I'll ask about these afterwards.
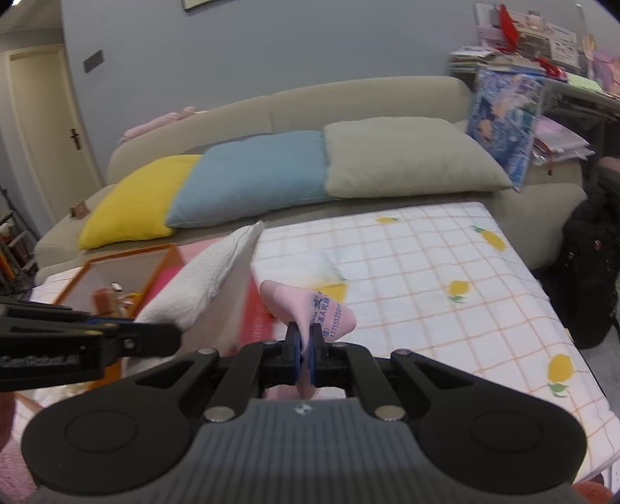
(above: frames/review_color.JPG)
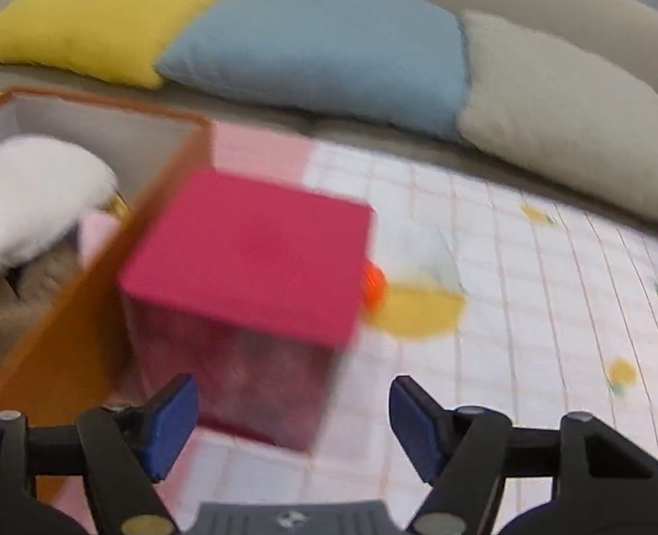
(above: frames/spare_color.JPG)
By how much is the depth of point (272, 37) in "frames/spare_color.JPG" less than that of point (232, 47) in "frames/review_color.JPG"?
52.3 cm.

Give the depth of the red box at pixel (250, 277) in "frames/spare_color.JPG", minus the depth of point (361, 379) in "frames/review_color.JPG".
17.7 cm.

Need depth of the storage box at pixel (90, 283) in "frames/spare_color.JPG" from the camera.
24.0 cm.

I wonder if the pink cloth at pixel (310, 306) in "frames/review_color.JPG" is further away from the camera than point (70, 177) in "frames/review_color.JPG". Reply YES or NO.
NO.

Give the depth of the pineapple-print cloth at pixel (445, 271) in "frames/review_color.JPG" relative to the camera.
41.2 cm.

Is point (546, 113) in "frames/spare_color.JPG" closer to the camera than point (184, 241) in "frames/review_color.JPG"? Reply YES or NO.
YES.

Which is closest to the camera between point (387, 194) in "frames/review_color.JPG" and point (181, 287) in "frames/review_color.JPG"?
Point (181, 287) in "frames/review_color.JPG".

